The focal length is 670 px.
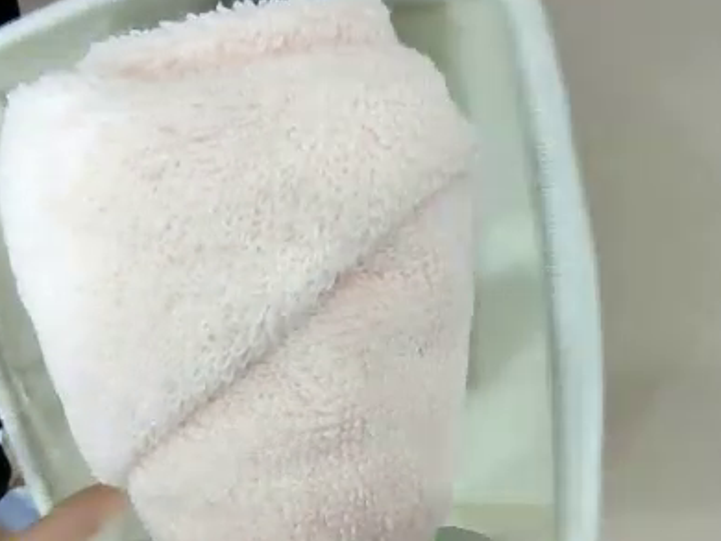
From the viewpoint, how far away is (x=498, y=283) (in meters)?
0.308

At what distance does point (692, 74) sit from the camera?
0.851 feet

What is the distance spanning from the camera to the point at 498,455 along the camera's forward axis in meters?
0.335

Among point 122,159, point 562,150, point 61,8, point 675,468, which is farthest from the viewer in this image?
point 675,468

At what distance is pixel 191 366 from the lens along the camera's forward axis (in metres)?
0.101

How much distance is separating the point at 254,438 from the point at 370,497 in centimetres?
2.1

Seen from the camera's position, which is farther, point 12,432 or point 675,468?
point 675,468

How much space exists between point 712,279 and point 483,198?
114 millimetres

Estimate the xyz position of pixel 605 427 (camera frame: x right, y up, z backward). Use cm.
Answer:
(12.6, -7.8, -32.1)

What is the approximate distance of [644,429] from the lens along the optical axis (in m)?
0.311

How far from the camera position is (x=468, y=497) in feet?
1.141

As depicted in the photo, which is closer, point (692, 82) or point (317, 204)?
point (317, 204)

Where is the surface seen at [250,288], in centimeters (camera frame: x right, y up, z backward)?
(-1.7, -0.3, -10.1)

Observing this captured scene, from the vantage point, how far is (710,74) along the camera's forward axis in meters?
0.257

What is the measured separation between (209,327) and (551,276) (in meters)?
0.098

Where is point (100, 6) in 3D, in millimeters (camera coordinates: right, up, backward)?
(-77, 81, -182)

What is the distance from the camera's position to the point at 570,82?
27.7 centimetres

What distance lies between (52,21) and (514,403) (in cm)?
26.4

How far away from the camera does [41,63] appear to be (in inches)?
8.59

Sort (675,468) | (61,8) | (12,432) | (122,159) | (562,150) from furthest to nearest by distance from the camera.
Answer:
(675,468), (12,432), (61,8), (562,150), (122,159)

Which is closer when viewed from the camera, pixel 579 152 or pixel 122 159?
pixel 122 159

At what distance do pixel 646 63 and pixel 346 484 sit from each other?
24.0 centimetres

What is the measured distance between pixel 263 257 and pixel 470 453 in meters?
0.267
